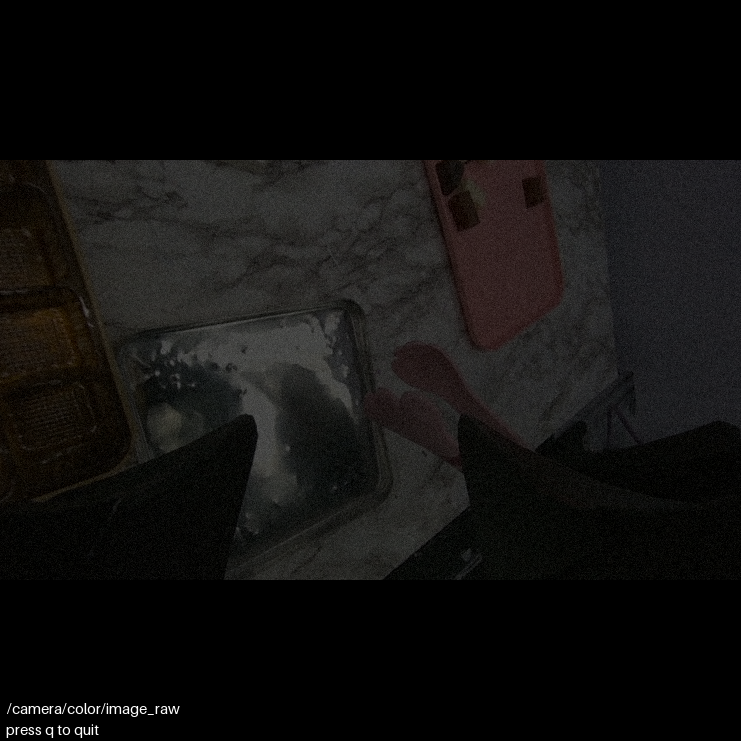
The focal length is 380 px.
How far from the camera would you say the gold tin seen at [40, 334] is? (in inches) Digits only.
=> 8
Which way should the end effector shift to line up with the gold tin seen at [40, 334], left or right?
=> left
